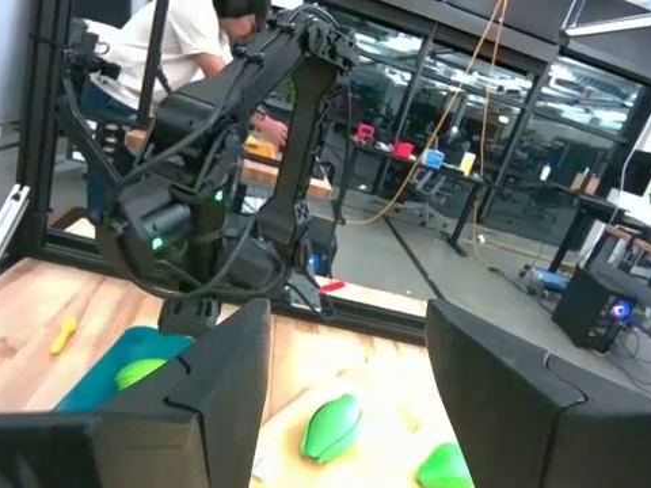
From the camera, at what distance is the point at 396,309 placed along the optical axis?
32.52 inches

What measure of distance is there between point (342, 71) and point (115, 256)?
1.148ft

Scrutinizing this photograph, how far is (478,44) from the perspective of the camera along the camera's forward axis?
4.21m

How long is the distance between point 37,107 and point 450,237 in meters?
4.65

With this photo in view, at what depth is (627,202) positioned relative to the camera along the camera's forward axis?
359.8cm

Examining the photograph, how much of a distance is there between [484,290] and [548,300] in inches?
27.07

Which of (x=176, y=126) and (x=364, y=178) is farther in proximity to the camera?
(x=364, y=178)

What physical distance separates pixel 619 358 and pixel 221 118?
3714mm

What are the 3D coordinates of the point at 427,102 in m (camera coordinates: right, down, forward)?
(1.014, -1.411, 4.403)

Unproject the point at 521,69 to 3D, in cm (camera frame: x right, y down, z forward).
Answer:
(192.5, -171.6, 435.0)

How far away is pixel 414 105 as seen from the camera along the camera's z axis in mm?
4411

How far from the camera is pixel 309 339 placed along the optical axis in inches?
25.81

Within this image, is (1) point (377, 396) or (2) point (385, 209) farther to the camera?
(2) point (385, 209)

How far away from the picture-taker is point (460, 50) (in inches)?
167.91

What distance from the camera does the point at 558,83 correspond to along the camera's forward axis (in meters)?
4.56

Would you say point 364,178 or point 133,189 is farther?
point 364,178

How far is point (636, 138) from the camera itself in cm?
457.5
